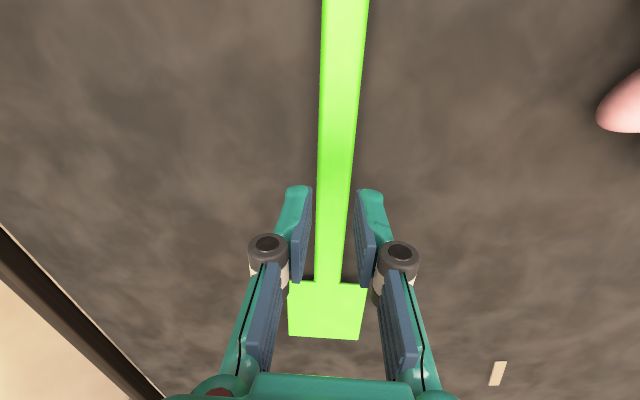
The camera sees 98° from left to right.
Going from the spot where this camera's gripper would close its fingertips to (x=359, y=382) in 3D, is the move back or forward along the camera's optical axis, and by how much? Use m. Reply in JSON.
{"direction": "back", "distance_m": 0.080}

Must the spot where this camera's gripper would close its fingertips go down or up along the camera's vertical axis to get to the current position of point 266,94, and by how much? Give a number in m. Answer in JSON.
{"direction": "up", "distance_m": 0.073}

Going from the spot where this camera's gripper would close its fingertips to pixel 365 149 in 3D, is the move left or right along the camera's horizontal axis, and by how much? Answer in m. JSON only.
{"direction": "right", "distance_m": 0.023}

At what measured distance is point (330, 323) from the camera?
0.839ft

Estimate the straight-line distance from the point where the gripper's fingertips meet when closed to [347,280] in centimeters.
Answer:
11.9

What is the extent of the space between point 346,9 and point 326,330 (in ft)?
0.82

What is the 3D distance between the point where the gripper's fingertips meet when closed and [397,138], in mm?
73

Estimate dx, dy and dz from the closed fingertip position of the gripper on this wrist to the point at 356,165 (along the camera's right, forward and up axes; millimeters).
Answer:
(18, 45, 34)

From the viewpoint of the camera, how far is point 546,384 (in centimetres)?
31.0

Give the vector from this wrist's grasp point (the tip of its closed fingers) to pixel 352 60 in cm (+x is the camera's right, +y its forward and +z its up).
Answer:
(1.0, 0.3, 8.2)

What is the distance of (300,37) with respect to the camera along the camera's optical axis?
0.14m

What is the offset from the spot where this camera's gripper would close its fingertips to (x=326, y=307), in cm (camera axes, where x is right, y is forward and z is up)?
(0.0, 10.8, -8.3)

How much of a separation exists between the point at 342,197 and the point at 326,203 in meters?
0.01

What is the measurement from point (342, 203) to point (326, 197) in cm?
1.2

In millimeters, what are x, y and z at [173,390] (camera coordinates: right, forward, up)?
(-193, 365, -251)

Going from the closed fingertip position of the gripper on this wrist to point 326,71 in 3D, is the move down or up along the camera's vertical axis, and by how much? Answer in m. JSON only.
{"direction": "up", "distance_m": 0.078}

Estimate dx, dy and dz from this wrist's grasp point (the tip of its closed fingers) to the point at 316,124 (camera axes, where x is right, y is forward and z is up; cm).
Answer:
(-0.8, 3.2, 5.7)

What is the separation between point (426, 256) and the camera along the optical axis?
0.22 meters

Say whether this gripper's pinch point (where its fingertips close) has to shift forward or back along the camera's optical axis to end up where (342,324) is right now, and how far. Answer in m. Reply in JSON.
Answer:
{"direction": "forward", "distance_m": 0.120}

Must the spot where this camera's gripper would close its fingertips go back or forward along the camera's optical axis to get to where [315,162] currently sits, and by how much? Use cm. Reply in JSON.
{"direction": "forward", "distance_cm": 4.6}
